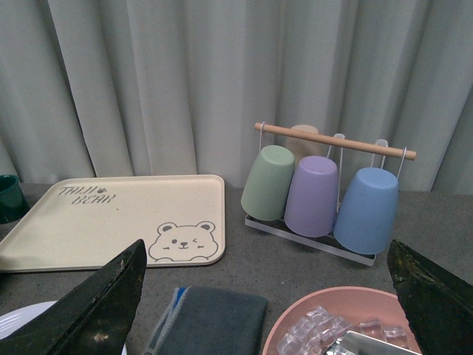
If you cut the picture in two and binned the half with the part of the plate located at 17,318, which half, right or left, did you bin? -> left
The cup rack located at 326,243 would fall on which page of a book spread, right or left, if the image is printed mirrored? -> left
